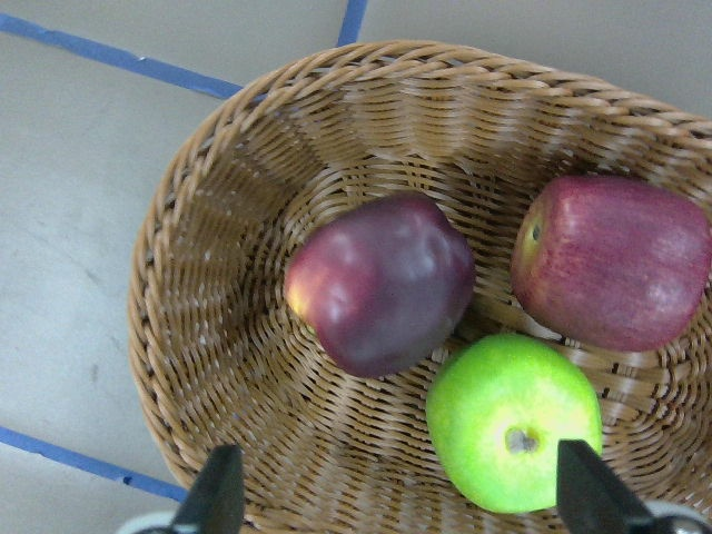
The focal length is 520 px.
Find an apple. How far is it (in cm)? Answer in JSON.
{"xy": [507, 397], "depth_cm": 22.4}
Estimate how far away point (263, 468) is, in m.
0.256
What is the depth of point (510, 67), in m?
0.214
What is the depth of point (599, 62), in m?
0.273
